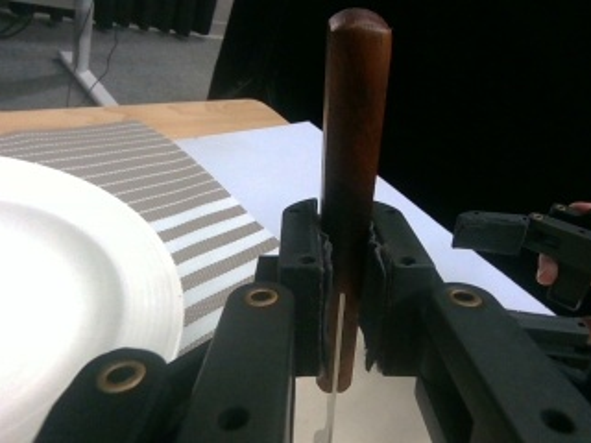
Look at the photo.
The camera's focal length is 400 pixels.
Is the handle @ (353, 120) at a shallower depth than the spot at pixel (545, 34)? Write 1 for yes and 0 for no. 1
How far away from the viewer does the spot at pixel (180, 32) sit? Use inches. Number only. 92.0
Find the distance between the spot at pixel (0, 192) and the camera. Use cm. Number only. 24.1
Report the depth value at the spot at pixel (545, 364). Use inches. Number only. 2.1
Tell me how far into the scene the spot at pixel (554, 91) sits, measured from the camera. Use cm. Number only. 76.0
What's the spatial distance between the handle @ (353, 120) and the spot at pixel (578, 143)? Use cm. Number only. 86.5
